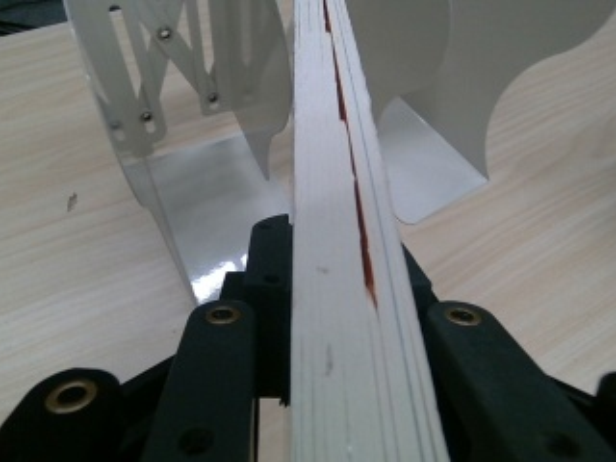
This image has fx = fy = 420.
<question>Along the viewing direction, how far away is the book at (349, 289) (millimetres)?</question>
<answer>73 millimetres.</answer>
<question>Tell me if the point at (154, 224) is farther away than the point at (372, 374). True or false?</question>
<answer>true</answer>
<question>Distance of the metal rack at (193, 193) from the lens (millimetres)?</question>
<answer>I'd say 297 millimetres.</answer>
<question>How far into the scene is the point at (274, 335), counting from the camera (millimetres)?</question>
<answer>That's 80 millimetres.</answer>
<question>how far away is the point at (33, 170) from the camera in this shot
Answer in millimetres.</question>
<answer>Roughly 295 millimetres.</answer>
